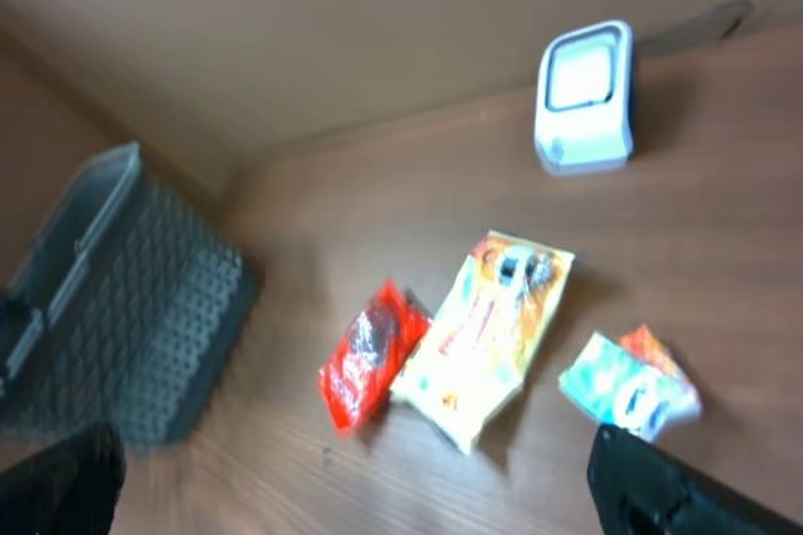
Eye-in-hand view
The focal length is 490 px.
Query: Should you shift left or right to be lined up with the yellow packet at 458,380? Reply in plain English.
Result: I'm going with right.
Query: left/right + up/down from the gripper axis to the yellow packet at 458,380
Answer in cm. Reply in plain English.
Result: It's 9.7 cm to the right and 22.5 cm down.
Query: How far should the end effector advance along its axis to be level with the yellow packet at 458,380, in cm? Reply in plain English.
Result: Still 31.3 cm.
